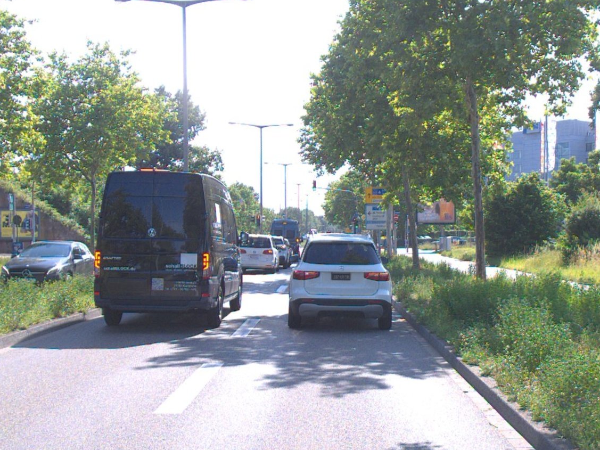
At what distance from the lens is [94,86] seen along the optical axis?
53.6 meters

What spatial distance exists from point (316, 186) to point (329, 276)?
5608 centimetres

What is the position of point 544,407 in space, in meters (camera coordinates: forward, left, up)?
(6.84, -1.99, -1.41)

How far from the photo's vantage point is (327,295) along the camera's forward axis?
1434cm

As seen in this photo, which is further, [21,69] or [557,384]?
[21,69]

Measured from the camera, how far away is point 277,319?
16.7 meters

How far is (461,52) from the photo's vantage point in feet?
54.5

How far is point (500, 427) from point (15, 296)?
30.1 ft

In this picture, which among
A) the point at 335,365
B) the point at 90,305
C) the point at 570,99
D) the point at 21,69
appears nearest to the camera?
the point at 335,365

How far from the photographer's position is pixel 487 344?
10.4m

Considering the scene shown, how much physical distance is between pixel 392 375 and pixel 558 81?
48.8ft

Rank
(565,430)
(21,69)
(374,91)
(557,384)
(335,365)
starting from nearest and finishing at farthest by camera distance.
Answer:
(565,430)
(557,384)
(335,365)
(374,91)
(21,69)

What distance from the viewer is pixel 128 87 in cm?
5120

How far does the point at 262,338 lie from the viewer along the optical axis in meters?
13.4

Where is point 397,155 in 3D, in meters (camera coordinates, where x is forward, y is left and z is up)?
(36.23, -4.12, 2.79)

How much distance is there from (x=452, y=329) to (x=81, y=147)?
4054 centimetres

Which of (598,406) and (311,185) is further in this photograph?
(311,185)

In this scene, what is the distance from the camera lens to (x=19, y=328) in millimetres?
13065

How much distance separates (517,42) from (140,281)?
8.47 metres

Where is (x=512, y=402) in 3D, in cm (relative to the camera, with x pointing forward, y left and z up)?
(753, -189, -150)

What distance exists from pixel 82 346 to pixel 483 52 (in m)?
9.39

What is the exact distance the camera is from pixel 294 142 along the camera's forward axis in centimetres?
6460

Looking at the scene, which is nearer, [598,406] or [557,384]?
[598,406]
